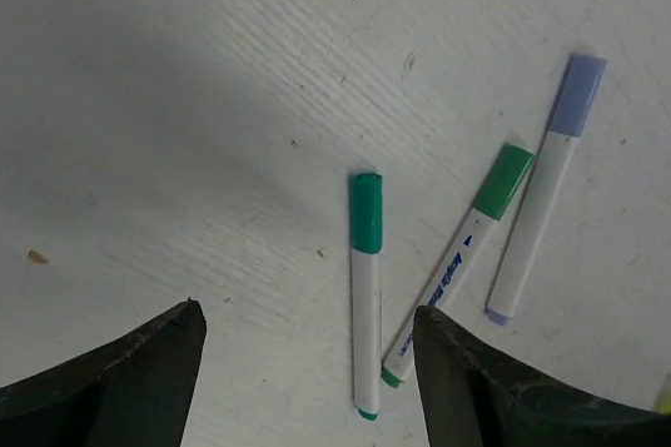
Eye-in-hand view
Operator: What's the approach-axis offset to the teal-green cap seen at (506, 174) from the fingertips? (Unit: cm)
Robot: 7.6 cm
Operator: Tell me which way, left or right, the TCP should go for the teal-green cap seen at (506, 174).
Robot: Right
Operator: What's the lateral misalignment of the white pen seen at (585, 73) relative to the jaws? (Unit: cm)
Robot: Right 10.8 cm
Operator: Moving forward 20 cm along where it's aimed, does the hand stay short of the white pen seen at (585, 73)? True or false?
Robot: False
